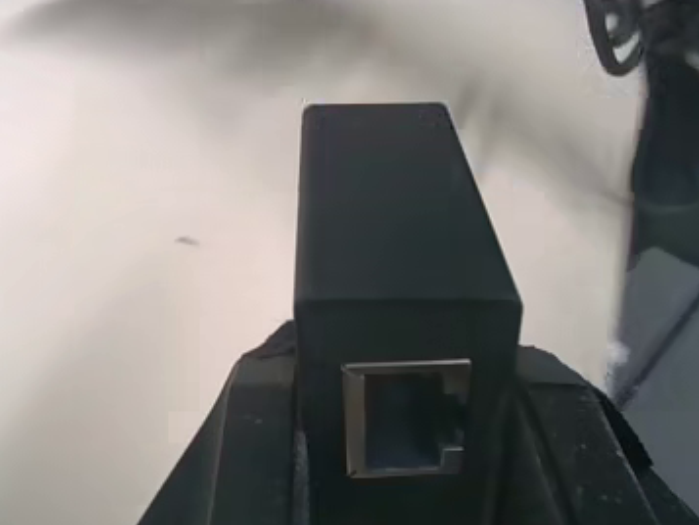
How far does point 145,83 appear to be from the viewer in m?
0.290

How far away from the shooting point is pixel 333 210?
8.5 cm

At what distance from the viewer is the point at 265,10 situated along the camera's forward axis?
36.4cm

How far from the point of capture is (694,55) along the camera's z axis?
1.092 feet

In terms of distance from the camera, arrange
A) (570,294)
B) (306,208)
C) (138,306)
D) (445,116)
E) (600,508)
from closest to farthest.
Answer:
(600,508)
(306,208)
(445,116)
(138,306)
(570,294)

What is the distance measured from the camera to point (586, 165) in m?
0.426

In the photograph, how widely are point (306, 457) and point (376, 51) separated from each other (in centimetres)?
34.4

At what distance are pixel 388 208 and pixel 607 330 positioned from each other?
10.94 inches

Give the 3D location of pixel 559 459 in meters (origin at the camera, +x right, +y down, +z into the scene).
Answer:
(0.018, 0.017, 0.068)

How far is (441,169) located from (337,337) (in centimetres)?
3.2

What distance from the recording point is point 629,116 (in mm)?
500

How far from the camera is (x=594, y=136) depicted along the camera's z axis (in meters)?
0.454

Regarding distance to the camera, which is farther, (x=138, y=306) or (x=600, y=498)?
(x=138, y=306)

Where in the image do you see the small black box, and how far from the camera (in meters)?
(402,306), 0.070 meters

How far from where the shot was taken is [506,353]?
0.073 m

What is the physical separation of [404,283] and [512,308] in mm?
10

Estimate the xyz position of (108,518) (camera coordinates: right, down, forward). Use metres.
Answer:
(-0.057, 0.061, 0.180)

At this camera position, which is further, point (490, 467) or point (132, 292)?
point (132, 292)
